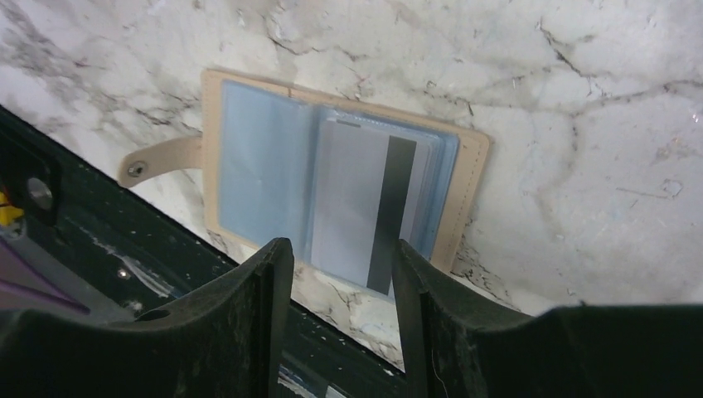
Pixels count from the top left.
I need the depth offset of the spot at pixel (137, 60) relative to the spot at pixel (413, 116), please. 56 mm
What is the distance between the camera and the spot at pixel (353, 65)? 171 mm
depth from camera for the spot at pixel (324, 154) 194 mm
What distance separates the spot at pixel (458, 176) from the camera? 170 mm
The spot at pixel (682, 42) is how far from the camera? 123 mm
